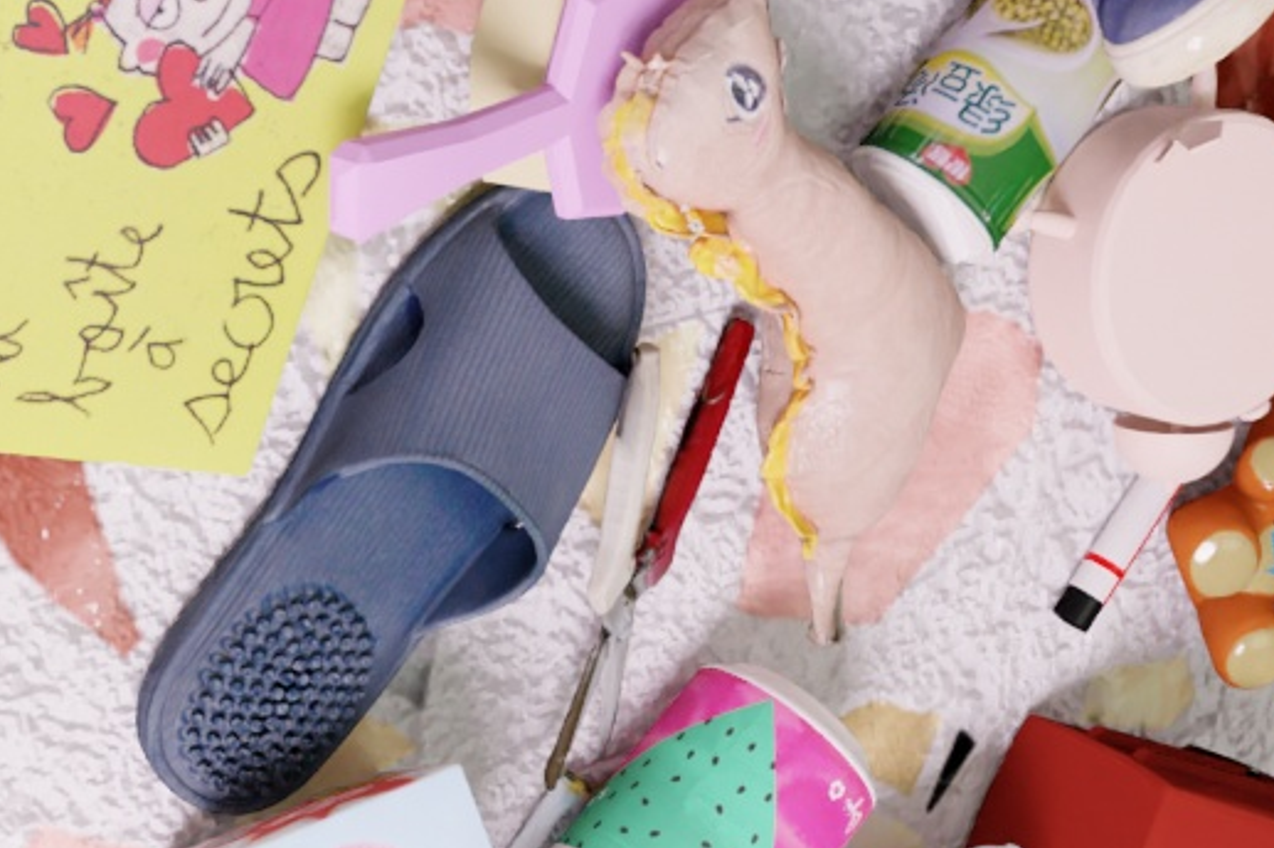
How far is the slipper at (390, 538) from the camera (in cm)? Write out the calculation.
Opposite edges: (600, 217), (227, 816)
Physical span across the view ≈ 24.7 cm
Apparent span = sqrt((600 - 227)^2 + (816 - 217)^2) = 706 px
Focal length ≈ 2260 px
Depth = focal length * physical span / apparent span = 2260 * 24.7 / 706 = 79.1 cm
